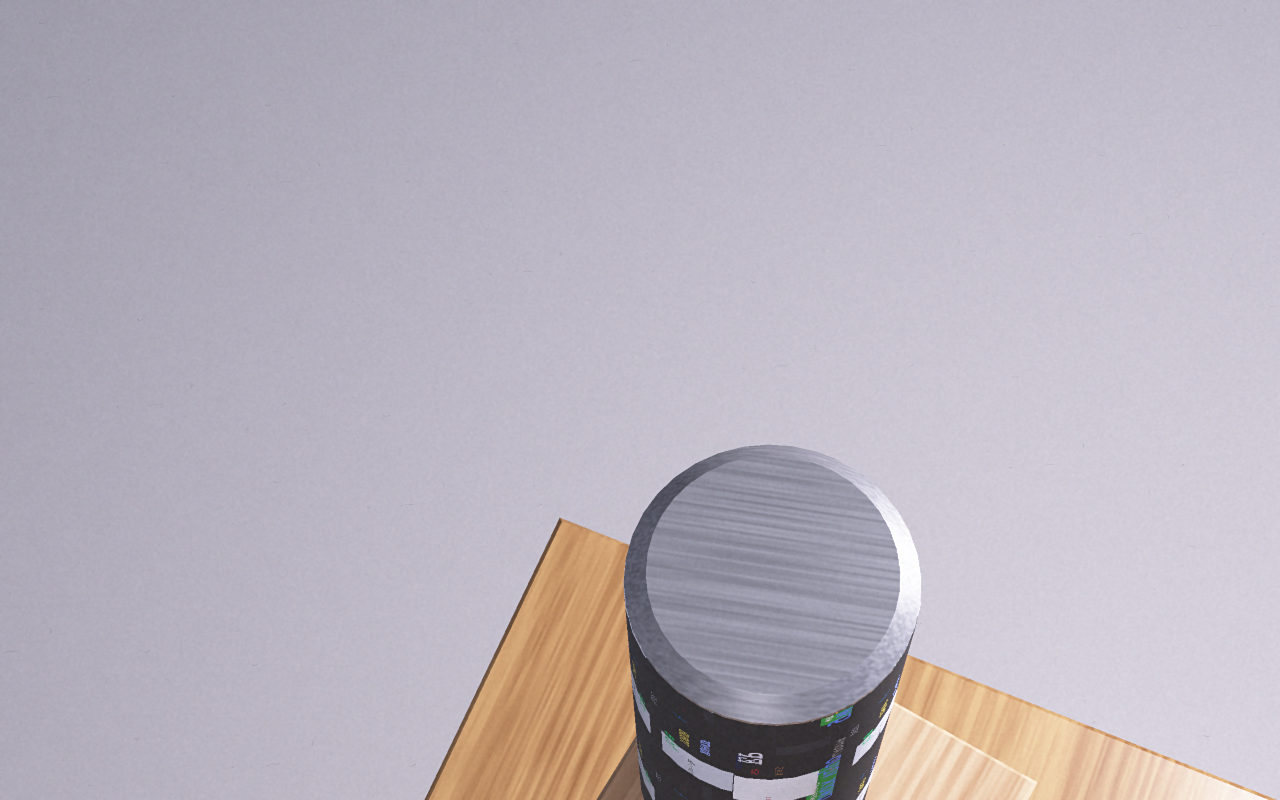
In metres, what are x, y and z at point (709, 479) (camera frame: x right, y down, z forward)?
(0.013, 0.014, 0.374)

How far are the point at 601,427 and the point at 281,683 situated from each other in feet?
0.951

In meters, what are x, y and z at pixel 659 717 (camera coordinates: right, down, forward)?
(0.004, 0.059, 0.388)

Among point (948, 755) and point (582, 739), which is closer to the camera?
point (948, 755)

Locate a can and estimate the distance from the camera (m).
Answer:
(767, 627), 0.362 m

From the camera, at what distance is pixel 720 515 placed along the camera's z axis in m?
0.371

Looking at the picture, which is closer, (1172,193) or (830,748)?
(830,748)

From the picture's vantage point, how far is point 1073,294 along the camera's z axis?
5.043 ft

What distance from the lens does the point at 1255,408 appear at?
4.901 feet

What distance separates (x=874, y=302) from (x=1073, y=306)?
0.147 m

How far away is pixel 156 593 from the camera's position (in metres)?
1.452

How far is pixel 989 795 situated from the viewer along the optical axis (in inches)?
19.04

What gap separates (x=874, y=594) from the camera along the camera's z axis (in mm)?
364

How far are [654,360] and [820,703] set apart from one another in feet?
3.827

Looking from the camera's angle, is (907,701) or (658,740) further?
(907,701)

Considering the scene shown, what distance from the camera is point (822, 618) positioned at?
36.2cm

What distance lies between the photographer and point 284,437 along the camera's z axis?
1.501m

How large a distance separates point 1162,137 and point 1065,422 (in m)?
0.259
